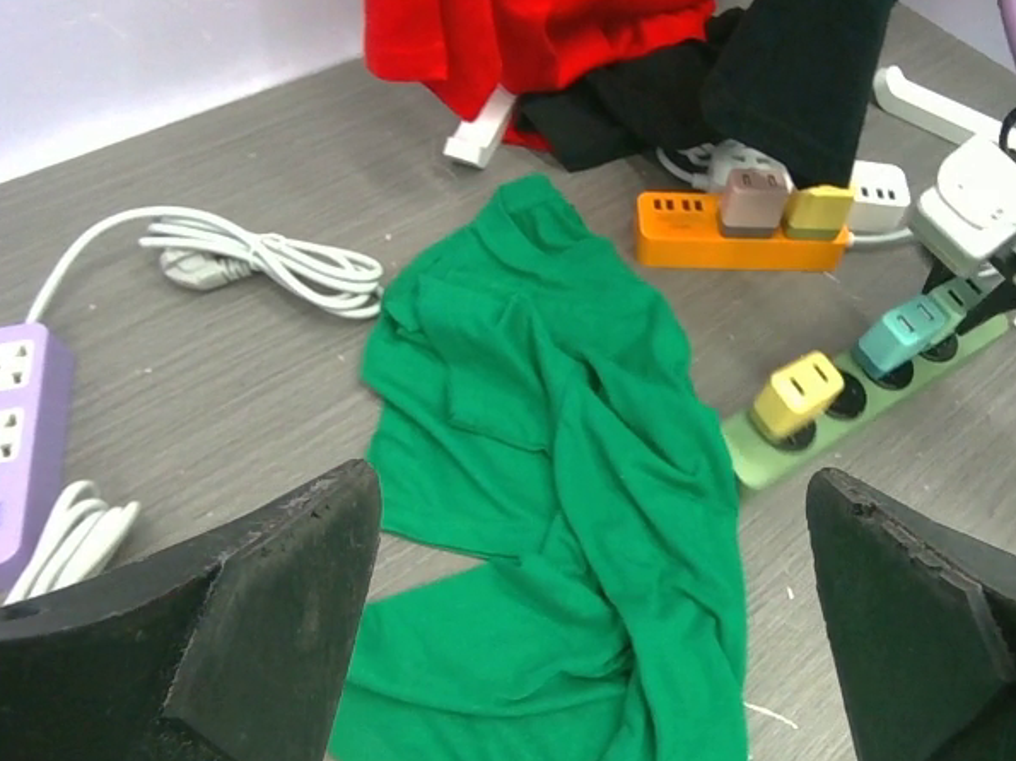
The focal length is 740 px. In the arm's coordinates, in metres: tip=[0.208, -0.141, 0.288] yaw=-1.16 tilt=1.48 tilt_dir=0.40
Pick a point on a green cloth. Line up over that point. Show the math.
Green cloth: at (545, 678)
Spot straight below the gripper: (555, 725)
Error right in the image ≈ -0.006 m
Error up in the image ≈ 0.021 m
Image right, in the arm's axes = (cos(yaw), sin(yaw)) = (cos(-1.16), sin(-1.16)) = (0.399, -0.917)
Image up, in the arm's axes = (-sin(yaw), cos(yaw)) = (0.917, 0.399)
Move = error right * image right + error up * image up = -0.006 * (0.399, -0.917) + 0.021 * (0.917, 0.399) = (0.017, 0.014) m
New position = tip + move = (0.208, -0.141) + (0.017, 0.014) = (0.225, -0.127) m
Distance to move = sqrt(0.017^2 + 0.014^2) = 0.022 m
Lined up already (within 0.02 m)? 0.022 >= 0.02, so no
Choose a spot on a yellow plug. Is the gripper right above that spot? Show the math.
Yellow plug: at (806, 384)
Spot straight below the gripper: (555, 725)
Error right in the image ≈ 0.131 m
Error up in the image ≈ 0.164 m
Image right, in the arm's axes = (cos(yaw), sin(yaw)) = (cos(-1.16), sin(-1.16)) = (0.399, -0.917)
Image up, in the arm's axes = (-sin(yaw), cos(yaw)) = (0.917, 0.399)
Move = error right * image right + error up * image up = 0.131 * (0.399, -0.917) + 0.164 * (0.917, 0.399) = (0.203, -0.055) m
New position = tip + move = (0.208, -0.141) + (0.203, -0.055) = (0.411, -0.196) m
Distance to move = sqrt(0.203^2 + (-0.055)^2) = 0.210 m
Lined up (within 0.02 m)? 0.210 >= 0.02, so no
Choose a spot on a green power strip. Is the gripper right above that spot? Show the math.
Green power strip: at (765, 461)
Spot straight below the gripper: (555, 725)
Error right in the image ≈ 0.121 m
Error up in the image ≈ 0.145 m
Image right, in the arm's axes = (cos(yaw), sin(yaw)) = (cos(-1.16), sin(-1.16)) = (0.399, -0.917)
Image up, in the arm's axes = (-sin(yaw), cos(yaw)) = (0.917, 0.399)
Move = error right * image right + error up * image up = 0.121 * (0.399, -0.917) + 0.145 * (0.917, 0.399) = (0.181, -0.053) m
New position = tip + move = (0.208, -0.141) + (0.181, -0.053) = (0.389, -0.194) m
Distance to move = sqrt(0.181^2 + (-0.053)^2) = 0.189 m
Lined up (within 0.02 m)? 0.189 >= 0.02, so no
